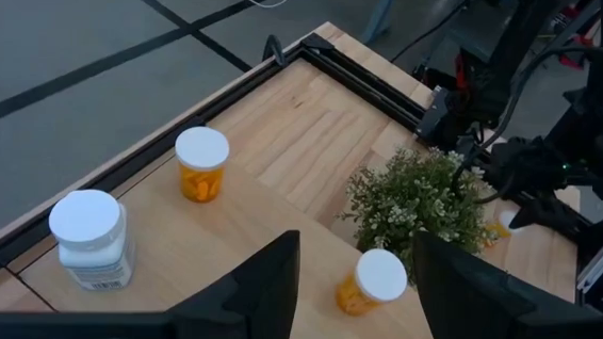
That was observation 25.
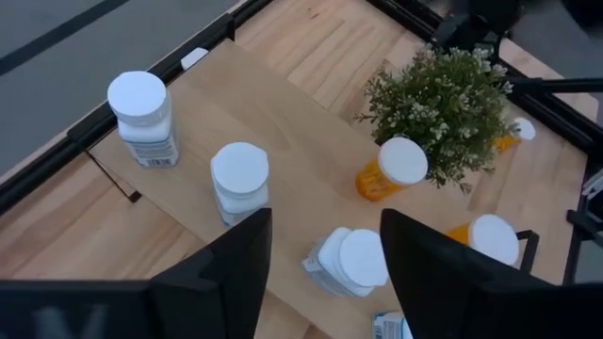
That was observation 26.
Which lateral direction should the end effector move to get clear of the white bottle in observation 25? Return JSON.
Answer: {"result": "right"}
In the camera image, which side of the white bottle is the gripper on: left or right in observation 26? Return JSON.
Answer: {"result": "right"}
